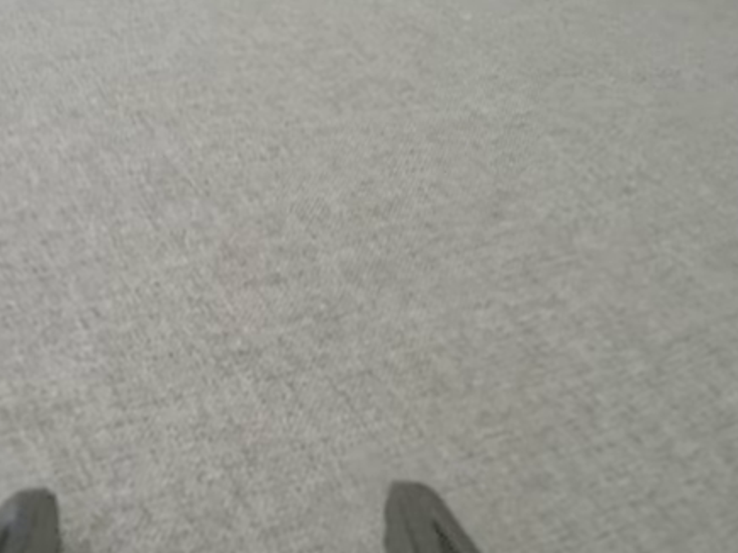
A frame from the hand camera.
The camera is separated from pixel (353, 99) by 8.0 inches.
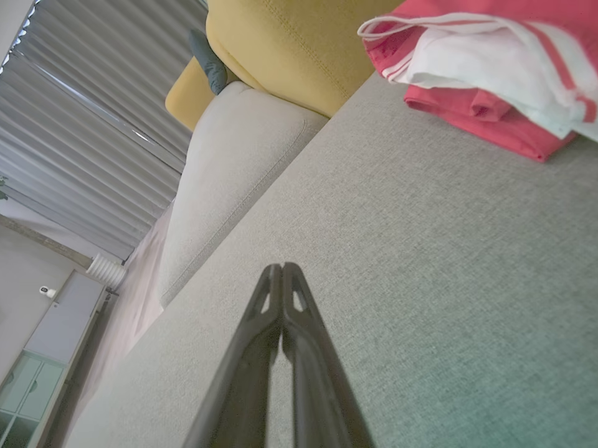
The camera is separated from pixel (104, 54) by 120.0 inches.
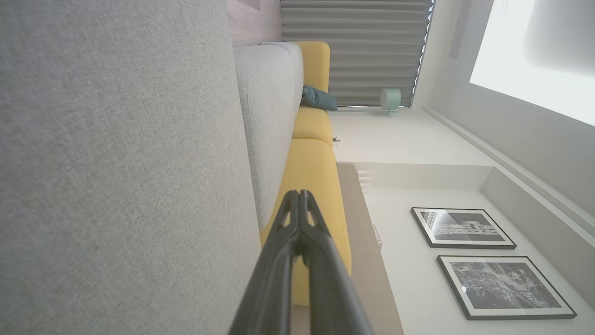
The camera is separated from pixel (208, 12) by 10.6 inches.
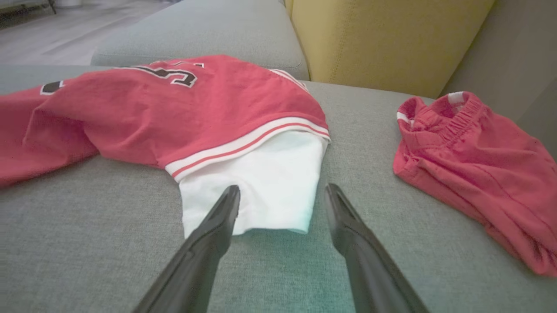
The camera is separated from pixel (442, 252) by 6.3 inches.
